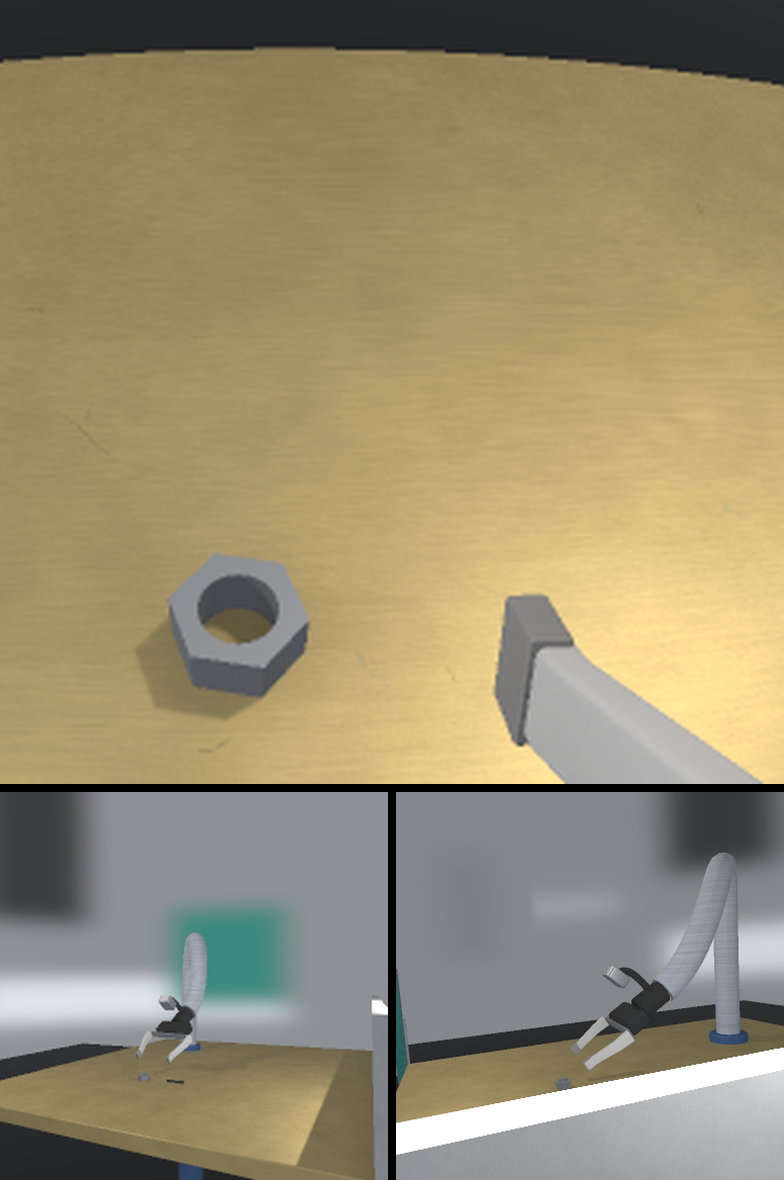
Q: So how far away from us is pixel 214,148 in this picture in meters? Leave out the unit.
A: 0.339
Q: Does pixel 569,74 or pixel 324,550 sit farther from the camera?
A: pixel 569,74
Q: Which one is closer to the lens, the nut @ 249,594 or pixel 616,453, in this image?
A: nut @ 249,594
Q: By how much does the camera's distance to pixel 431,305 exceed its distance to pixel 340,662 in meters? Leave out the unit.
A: 0.089
